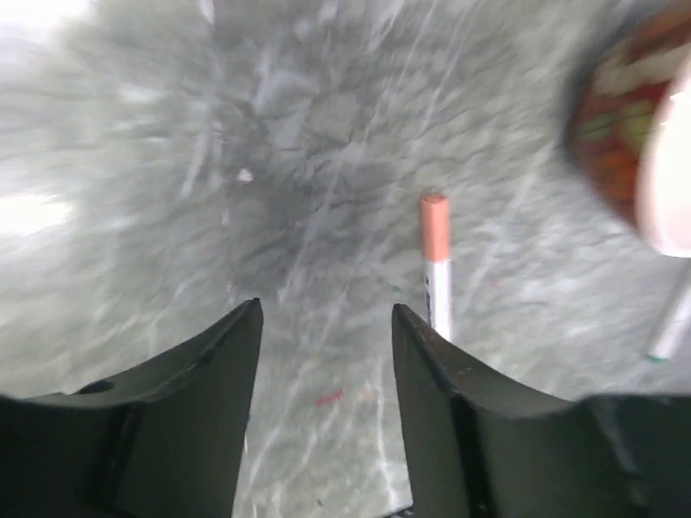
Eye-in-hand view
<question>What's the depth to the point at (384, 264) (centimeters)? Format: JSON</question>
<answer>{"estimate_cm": 20.5}</answer>
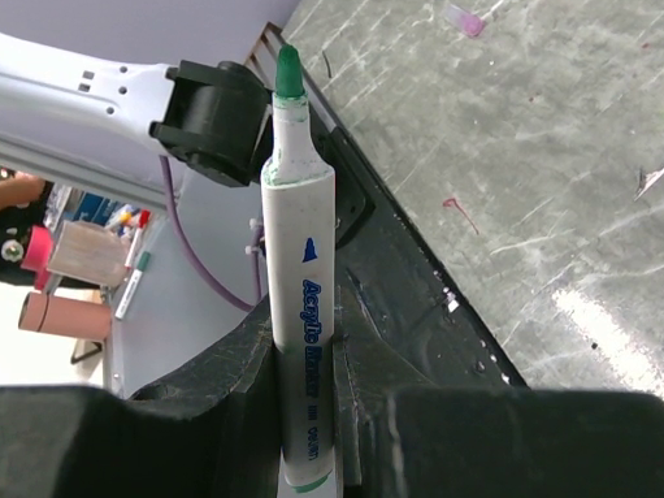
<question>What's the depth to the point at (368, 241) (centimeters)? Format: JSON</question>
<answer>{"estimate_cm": 40.5}</answer>
